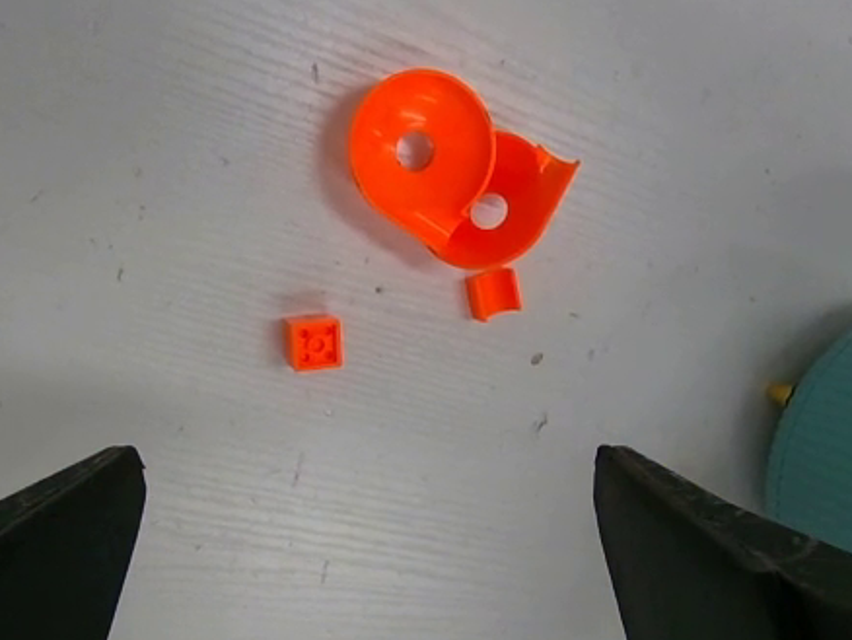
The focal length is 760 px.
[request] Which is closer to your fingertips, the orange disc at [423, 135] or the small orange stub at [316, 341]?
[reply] the small orange stub
